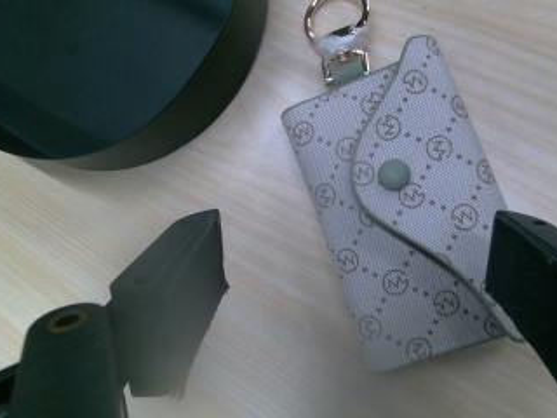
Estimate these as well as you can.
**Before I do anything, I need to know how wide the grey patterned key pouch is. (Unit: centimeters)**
6.0 centimeters.

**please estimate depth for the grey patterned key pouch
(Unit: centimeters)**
12.3 centimeters.

